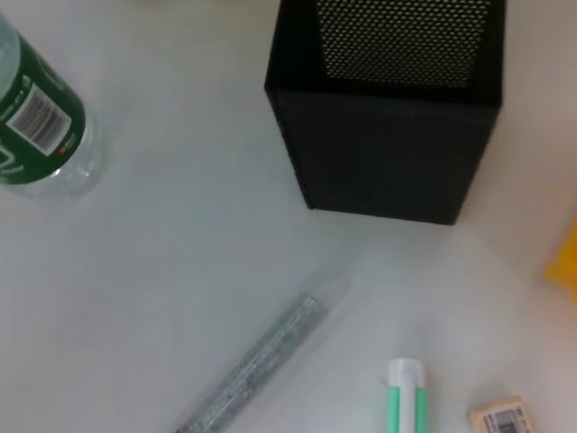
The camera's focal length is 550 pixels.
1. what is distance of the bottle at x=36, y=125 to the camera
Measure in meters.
The depth is 0.240 m.
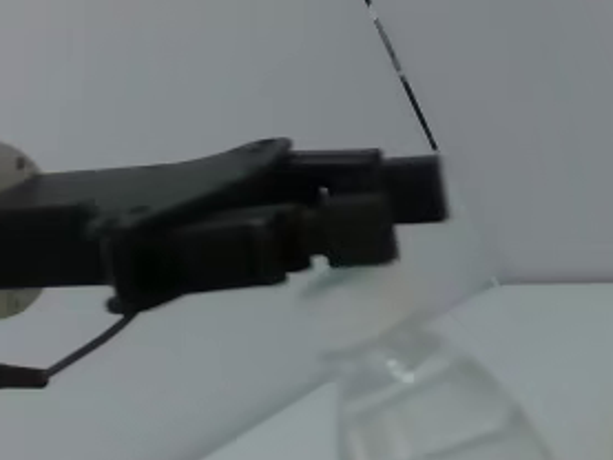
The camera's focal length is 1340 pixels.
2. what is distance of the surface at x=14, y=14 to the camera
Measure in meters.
The depth is 0.916 m.
